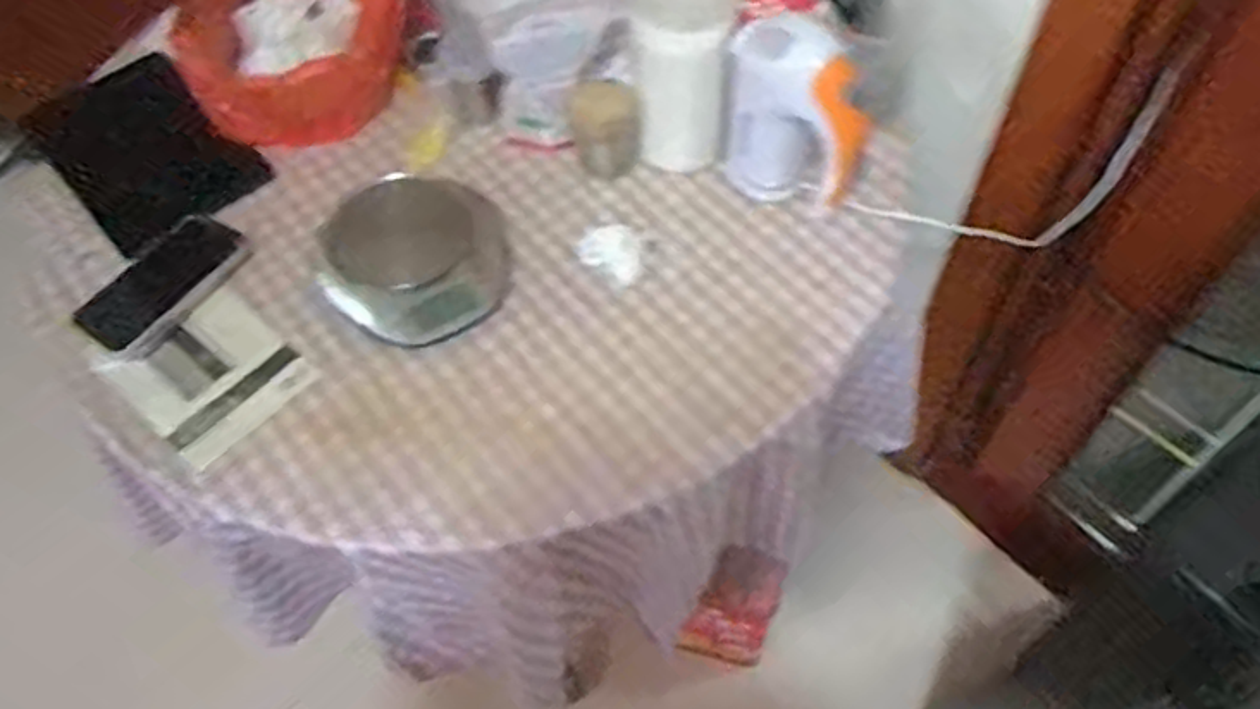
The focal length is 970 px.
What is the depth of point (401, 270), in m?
0.893
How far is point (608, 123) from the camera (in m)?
0.915
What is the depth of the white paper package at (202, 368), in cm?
85.4
